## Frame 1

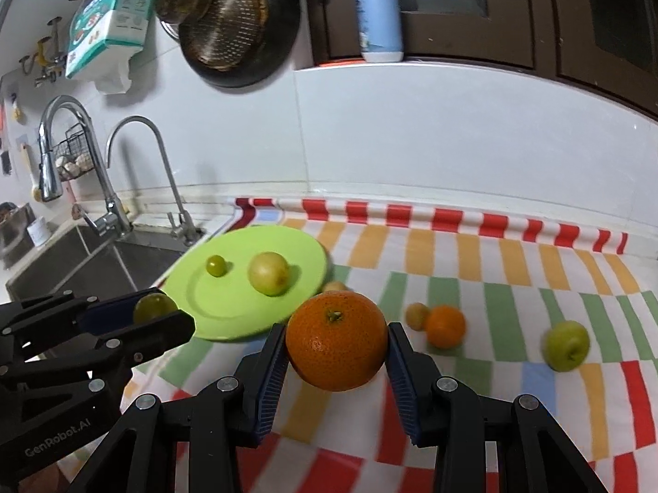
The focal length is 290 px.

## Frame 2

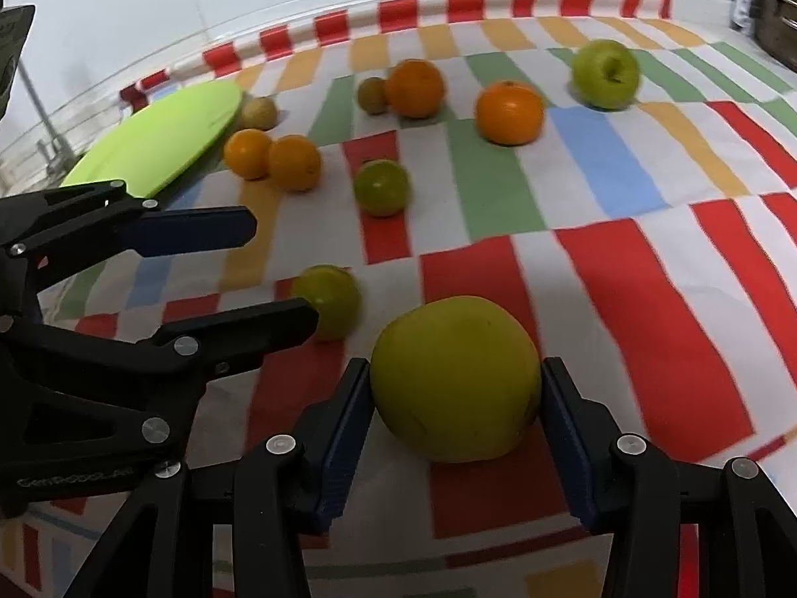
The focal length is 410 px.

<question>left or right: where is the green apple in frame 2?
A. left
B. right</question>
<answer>B. right</answer>
